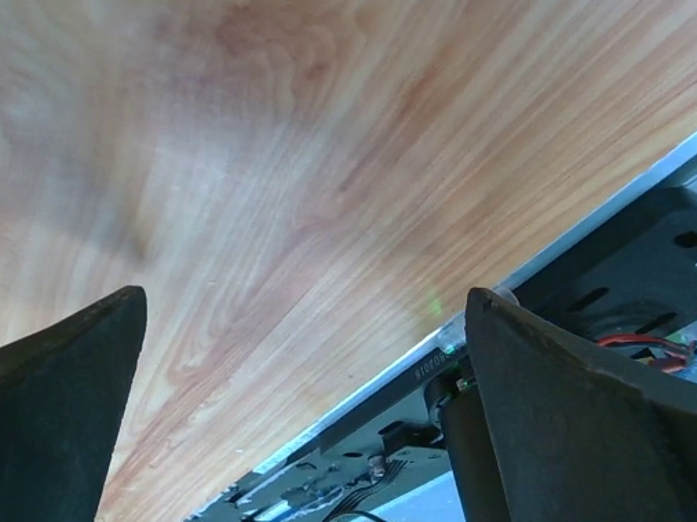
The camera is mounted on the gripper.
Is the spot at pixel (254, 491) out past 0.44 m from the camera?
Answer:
no
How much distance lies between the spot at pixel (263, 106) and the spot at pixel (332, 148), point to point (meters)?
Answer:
0.021 m
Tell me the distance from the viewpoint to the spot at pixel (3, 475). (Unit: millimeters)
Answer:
80 mm
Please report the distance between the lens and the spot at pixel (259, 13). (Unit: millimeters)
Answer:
99 mm
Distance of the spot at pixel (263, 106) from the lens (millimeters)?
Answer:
116 mm
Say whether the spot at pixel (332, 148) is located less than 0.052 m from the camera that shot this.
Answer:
no
